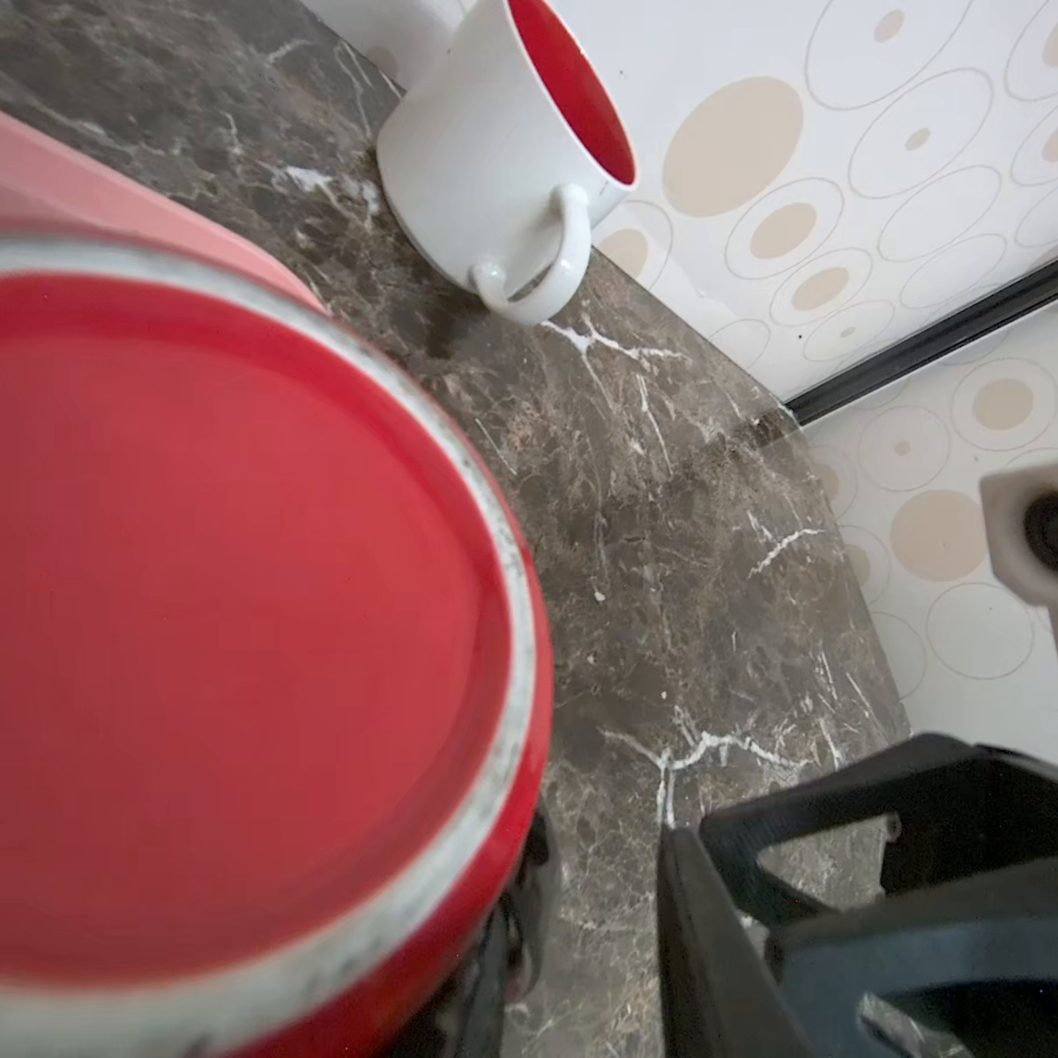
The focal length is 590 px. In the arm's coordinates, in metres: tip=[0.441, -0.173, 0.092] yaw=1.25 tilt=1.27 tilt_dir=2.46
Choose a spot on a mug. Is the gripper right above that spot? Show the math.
Mug: pixel (504, 145)
Where the gripper would land: (316, 915)
Gap right in the picture ≈ -0.026 m (measured in the arm's xy plane; from this camera angle, the point appears right of the landing spot)
Gap up in the picture ≈ 0.217 m
Picture right, in the arm's axes = (cos(yaw), sin(yaw)) = (cos(1.25), sin(1.25)) = (0.315, 0.949)
Picture up, in the arm's axes = (-sin(yaw), cos(yaw)) = (-0.949, 0.315)
Move = gap right · picture right + gap up · picture up = -0.026 · (0.315, 0.949) + 0.217 · (-0.949, 0.315) = (-0.214, 0.044) m
Goal = tip + move = (0.441, -0.173) + (-0.214, 0.044) = (0.227, -0.129) m
Length of the move = √((-0.214)² + 0.044²) = 0.218 m
Lined up (within 0.02 m)? 0.218 ≥ 0.02, so no
